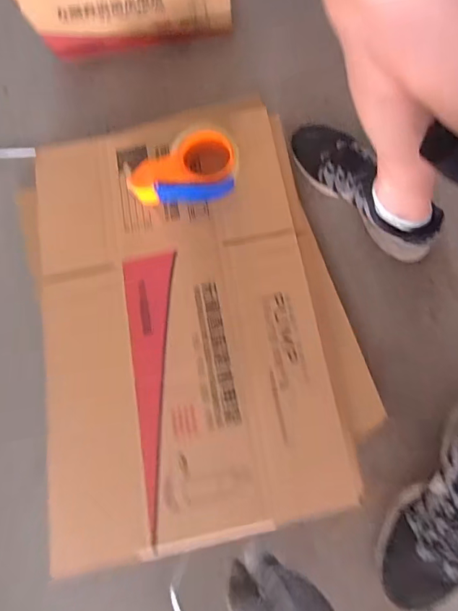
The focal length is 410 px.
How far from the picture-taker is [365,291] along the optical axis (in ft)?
2.27

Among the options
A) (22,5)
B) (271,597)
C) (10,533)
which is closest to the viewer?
(271,597)

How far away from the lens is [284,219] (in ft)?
2.02

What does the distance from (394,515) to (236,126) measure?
0.60 metres

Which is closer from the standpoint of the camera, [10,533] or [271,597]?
[271,597]

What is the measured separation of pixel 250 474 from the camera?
60.7 cm

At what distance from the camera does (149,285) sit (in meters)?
0.63

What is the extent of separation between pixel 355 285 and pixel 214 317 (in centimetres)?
24.3

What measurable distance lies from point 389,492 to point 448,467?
0.396 ft

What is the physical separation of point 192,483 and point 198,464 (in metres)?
0.02

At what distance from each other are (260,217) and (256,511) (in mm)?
367

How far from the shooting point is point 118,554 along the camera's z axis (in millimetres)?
609

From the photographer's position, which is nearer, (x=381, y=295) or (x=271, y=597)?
(x=271, y=597)

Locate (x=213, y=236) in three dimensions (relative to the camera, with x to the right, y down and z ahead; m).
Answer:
(-0.021, -0.113, 0.617)

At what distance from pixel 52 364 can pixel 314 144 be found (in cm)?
50.9

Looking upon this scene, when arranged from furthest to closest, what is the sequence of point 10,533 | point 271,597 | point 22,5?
point 10,533
point 22,5
point 271,597

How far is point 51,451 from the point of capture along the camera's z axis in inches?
22.75

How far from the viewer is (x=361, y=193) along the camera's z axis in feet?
2.00

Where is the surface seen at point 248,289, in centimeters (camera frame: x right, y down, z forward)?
(3.0, -3.6, 61.4)

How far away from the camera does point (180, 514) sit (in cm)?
61.0

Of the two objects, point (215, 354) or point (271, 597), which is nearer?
point (271, 597)

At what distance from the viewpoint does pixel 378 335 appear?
69.5 cm

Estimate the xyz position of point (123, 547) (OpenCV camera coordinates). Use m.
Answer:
(-0.118, 0.255, 0.606)
